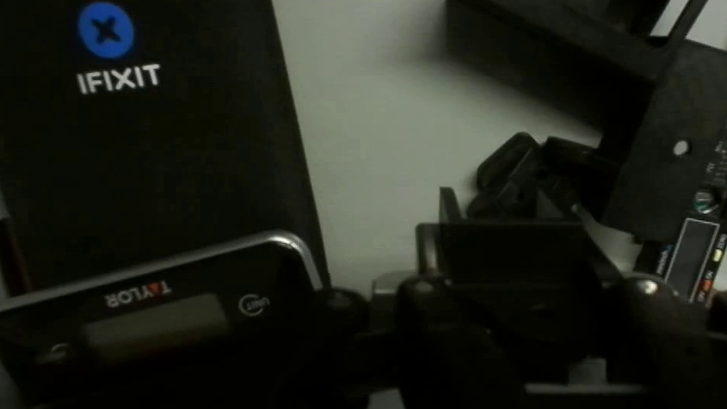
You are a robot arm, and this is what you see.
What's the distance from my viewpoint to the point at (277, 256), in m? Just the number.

0.242

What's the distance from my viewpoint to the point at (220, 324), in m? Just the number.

0.255

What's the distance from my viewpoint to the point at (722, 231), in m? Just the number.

0.233

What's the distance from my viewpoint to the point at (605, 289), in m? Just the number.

0.131

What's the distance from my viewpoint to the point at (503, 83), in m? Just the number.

0.237

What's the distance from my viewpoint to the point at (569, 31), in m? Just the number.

0.187

